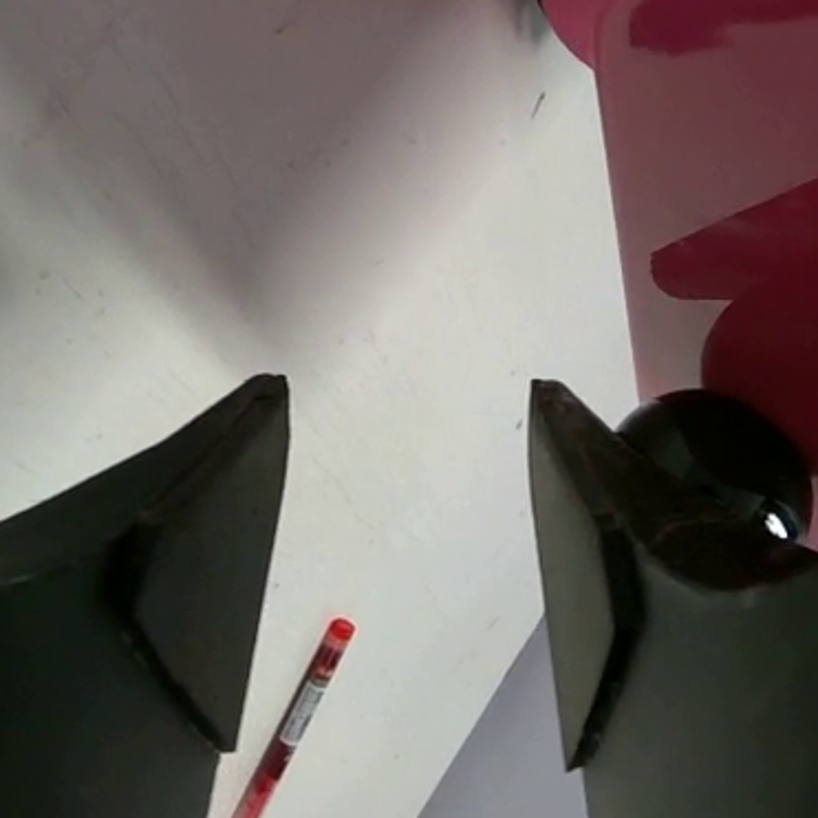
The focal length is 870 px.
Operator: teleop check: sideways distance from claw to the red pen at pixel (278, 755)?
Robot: Left by 6.4 cm
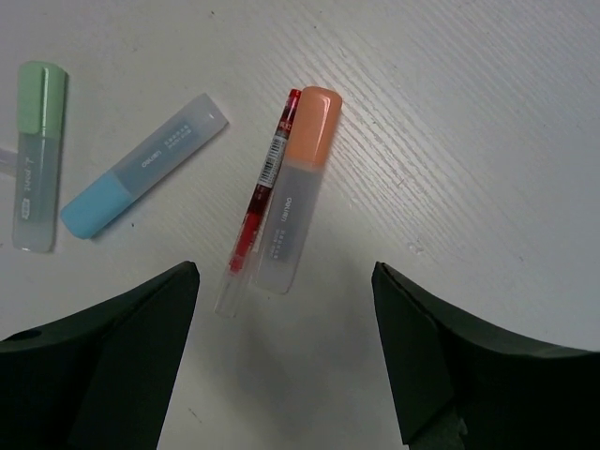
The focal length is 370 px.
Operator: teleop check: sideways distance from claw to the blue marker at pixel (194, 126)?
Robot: Left by 5.6 cm
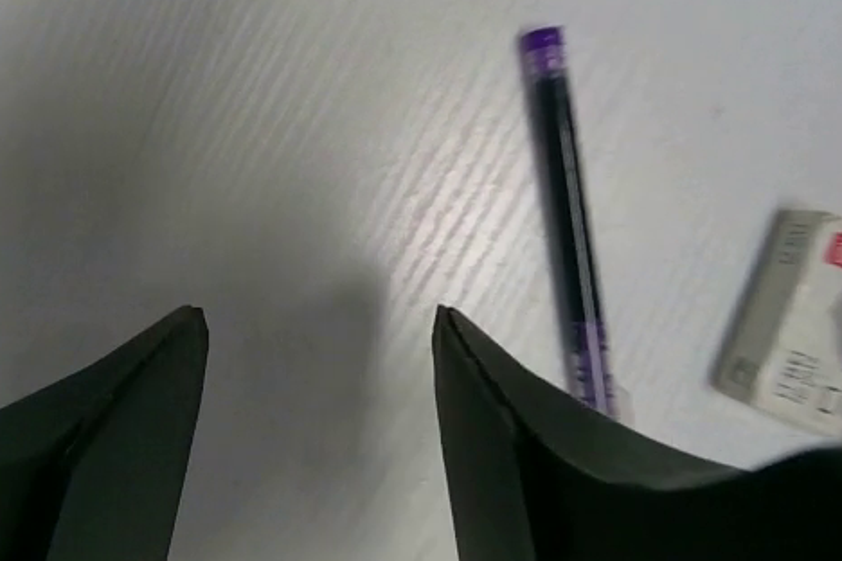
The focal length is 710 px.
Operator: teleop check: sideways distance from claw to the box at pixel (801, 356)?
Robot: Right by 12.4 cm
